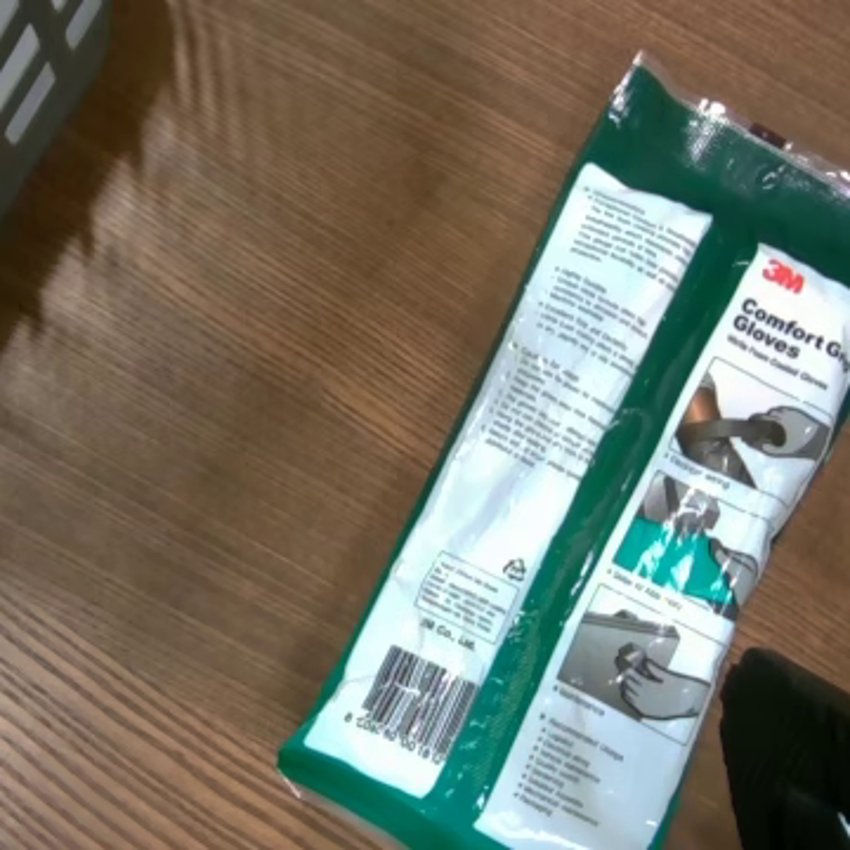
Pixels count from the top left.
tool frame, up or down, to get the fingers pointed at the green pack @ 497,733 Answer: Down.
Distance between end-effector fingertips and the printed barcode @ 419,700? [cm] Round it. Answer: 19cm.
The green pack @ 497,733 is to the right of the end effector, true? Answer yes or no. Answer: Yes.
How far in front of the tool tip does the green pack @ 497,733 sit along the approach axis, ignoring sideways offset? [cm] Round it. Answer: 13cm.
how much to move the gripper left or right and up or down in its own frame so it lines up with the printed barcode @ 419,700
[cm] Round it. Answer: 3cm to the right, 13cm down.
